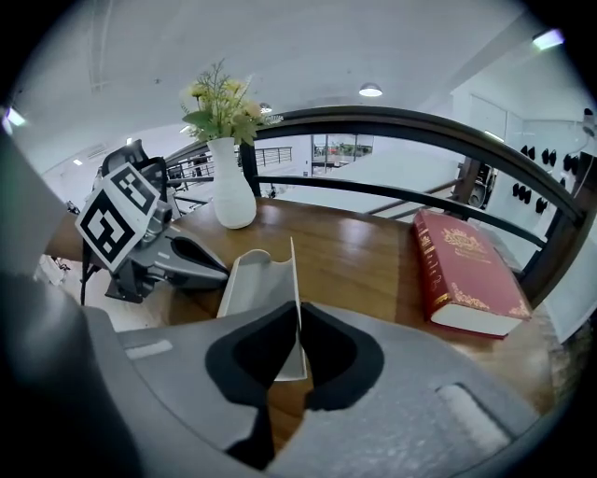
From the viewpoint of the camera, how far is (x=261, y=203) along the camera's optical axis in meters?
0.451

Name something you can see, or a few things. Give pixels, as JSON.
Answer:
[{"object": "thin lid", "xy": [295, 281]}]

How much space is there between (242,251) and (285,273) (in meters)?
0.103

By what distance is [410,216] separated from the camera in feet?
4.988

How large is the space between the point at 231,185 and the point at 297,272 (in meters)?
0.224

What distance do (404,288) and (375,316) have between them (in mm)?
70

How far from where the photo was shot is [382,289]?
174mm

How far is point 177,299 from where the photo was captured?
166 mm

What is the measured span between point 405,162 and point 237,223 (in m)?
1.997

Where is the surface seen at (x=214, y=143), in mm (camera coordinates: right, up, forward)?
(-163, 178, 222)

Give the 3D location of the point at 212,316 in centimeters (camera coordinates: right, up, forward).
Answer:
(-11.0, -10.5, 15.0)

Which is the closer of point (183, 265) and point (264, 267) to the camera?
point (183, 265)

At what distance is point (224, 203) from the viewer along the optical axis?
0.287 meters

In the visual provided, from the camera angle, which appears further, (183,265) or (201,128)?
(201,128)

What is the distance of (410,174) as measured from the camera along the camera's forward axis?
4.550 ft

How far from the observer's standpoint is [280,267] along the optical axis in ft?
0.723

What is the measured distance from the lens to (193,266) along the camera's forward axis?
0.485 feet

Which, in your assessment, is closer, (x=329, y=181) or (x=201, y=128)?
(x=201, y=128)
